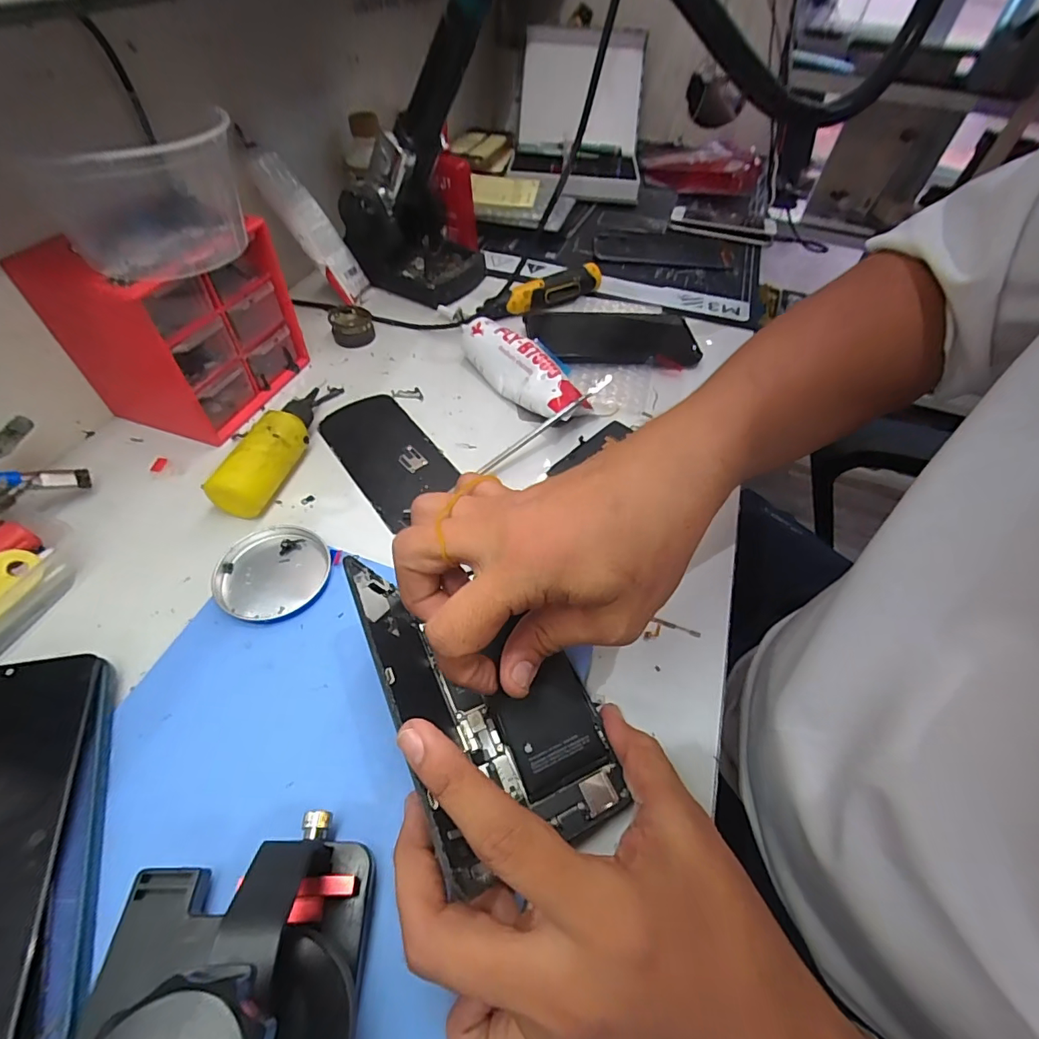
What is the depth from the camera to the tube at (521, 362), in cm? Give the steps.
Edge pixels: (470, 322), (559, 412)
Physical span across the view ≈ 11.0 cm
Span in pixels = sqrt((559 - 470)^2 + (412 - 322)^2) = 127 px
Focal length ≈ 490 px
Depth = focal length * physical span / span in pixels = 490 * 11.0 / 127 = 42.4 cm
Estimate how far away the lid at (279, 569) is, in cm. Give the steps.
Edge pixels: (213, 573), (330, 572)
Physical span across the view ≈ 7.2 cm
Span in pixels = sqrt((330 - 213)^2 + (573 - 572)^2) = 117 px
Depth = focal length * physical span / span in pixels = 490 * 7.2 / 117 = 30.2 cm
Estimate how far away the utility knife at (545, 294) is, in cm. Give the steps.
Edge pixels: (475, 310), (601, 276)
Physical span across the view ≈ 13.5 cm
Span in pixels = sqrt((601 - 475)^2 + (310 - 276)^2) = 131 px
Depth = focal length * physical span / span in pixels = 490 * 13.5 / 131 = 50.5 cm
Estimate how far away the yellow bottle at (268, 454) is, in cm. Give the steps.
Edge pixels: (319, 390), (218, 509)
Physical span across the view ≈ 11.3 cm
Span in pixels = sqrt((319 - 218)^2 + (509 - 390)^2) = 156 px
Depth = focal length * physical span / span in pixels = 490 * 11.3 / 156 = 35.5 cm
